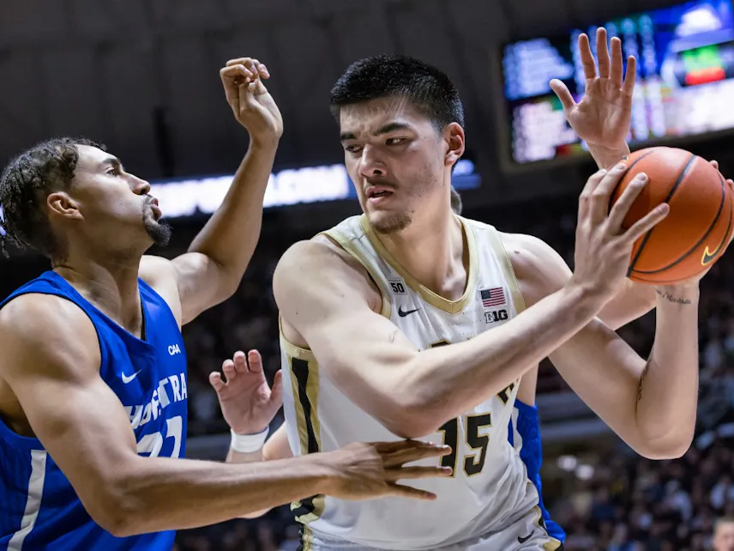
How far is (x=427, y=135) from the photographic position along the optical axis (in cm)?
316

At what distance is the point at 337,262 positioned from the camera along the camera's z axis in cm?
304

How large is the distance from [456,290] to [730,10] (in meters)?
10.8

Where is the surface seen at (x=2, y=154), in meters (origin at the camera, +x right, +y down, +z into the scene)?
(-7.22, -2.40, 18.05)

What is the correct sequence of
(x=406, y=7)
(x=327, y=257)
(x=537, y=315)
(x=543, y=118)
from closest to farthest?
(x=537, y=315), (x=327, y=257), (x=543, y=118), (x=406, y=7)

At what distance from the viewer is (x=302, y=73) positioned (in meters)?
17.2

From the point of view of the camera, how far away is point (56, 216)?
11.2 feet

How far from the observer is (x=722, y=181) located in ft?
9.10

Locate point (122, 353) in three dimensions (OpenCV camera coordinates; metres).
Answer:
(-0.87, 0.28, 3.24)

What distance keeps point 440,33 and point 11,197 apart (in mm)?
13817

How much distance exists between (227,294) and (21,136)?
49.2 ft

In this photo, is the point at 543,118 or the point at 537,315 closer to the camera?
the point at 537,315

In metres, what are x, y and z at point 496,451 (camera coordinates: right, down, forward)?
(0.45, 0.61, 3.17)

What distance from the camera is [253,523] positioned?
1312 centimetres

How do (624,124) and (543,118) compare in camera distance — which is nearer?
(624,124)

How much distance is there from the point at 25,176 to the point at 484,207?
48.6ft

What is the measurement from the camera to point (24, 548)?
10.0ft

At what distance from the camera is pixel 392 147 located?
306 cm

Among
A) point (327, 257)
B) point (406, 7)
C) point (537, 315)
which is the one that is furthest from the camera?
point (406, 7)

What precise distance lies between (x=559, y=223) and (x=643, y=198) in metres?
14.9

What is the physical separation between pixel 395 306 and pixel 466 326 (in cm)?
26

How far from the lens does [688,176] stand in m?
2.63

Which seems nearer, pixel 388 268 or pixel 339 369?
pixel 339 369
